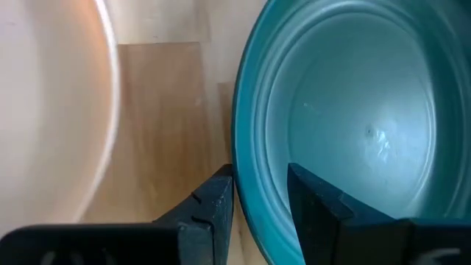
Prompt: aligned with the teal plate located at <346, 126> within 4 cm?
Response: No.

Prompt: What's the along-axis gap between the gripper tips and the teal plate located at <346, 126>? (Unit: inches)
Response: 1.2 in.

